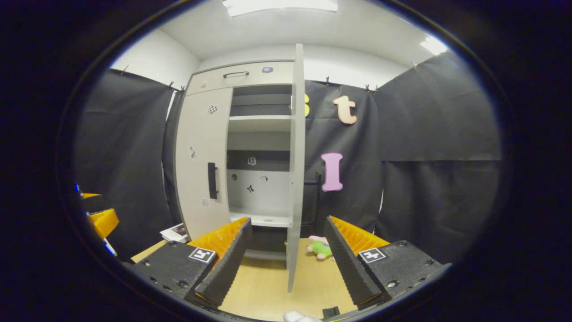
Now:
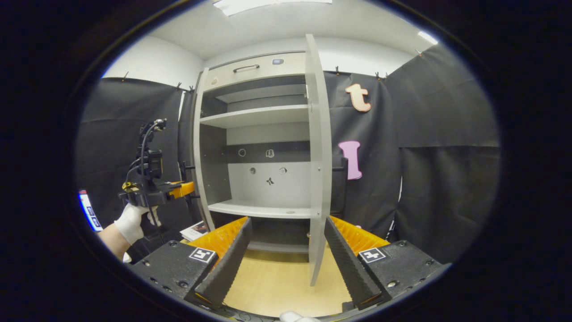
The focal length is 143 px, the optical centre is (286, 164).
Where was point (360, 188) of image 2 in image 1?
[339, 200]
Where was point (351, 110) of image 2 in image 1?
[336, 122]
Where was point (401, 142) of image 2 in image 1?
[384, 155]
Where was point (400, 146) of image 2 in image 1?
[383, 159]
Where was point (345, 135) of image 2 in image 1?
[328, 147]
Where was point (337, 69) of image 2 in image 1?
[327, 79]
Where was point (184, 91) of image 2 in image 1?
[175, 90]
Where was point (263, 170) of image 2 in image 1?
[244, 177]
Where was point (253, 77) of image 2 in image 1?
[241, 84]
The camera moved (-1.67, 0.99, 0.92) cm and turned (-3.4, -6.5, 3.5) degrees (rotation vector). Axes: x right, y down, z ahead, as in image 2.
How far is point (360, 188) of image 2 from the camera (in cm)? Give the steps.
Same point in image 1: (339, 200)
Lens distortion: too large to triangulate
Estimated depth ≈ 99.7 cm
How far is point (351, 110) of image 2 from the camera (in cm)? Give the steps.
Same point in image 1: (336, 122)
Lens distortion: too large to triangulate
Estimated depth ≈ 96.4 cm
